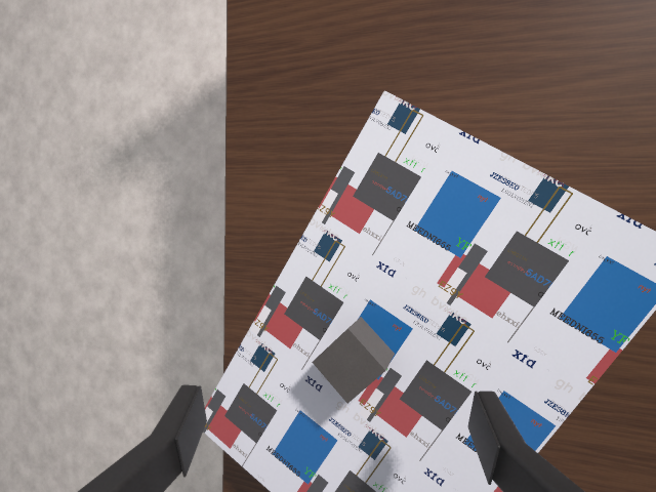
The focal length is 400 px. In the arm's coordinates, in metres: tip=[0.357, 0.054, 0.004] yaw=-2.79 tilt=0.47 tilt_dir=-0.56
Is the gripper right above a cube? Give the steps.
Cube: pixel (354, 360)
Spot straight below the gripper: (361, 370)
Gap right in the image ~ -0.004 m
Gap up in the image ~ 0.005 m
Image right, in the arm's axes = (cos(yaw), sin(yaw)) = (cos(-2.79), sin(-2.79)) = (-0.939, -0.344)
Image up, in the arm's axes = (-sin(yaw), cos(yaw)) = (0.344, -0.939)
Move = gap right * image right + gap up * image up = -0.004 * (-0.939, -0.344) + 0.005 * (0.344, -0.939) = (0.005, -0.003) m
New position = tip + move = (0.357, 0.054) + (0.005, -0.003) = (0.362, 0.051) m
Length of the move = sqrt(0.005**2 + (-0.003)**2) = 0.006 m
Lined up (within 0.02 m)? 0.006 < 0.02, so yes
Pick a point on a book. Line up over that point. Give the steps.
Book: pixel (446, 305)
Spot straight below the gripper: (361, 370)
Gap right in the image ~ 0.034 m
Gap up in the image ~ 0.027 m
Image right, in the arm's axes = (cos(yaw), sin(yaw)) = (cos(-2.79), sin(-2.79)) = (-0.939, -0.344)
Image up, in the arm's axes = (-sin(yaw), cos(yaw)) = (0.344, -0.939)
Move = gap right * image right + gap up * image up = 0.034 * (-0.939, -0.344) + 0.027 * (0.344, -0.939) = (-0.023, -0.037) m
New position = tip + move = (0.357, 0.054) + (-0.023, -0.037) = (0.334, 0.017) m
Length of the move = sqrt((-0.023)**2 + (-0.037)**2) = 0.044 m
Lined up already (within 0.02 m)? 0.044 >= 0.02, so no
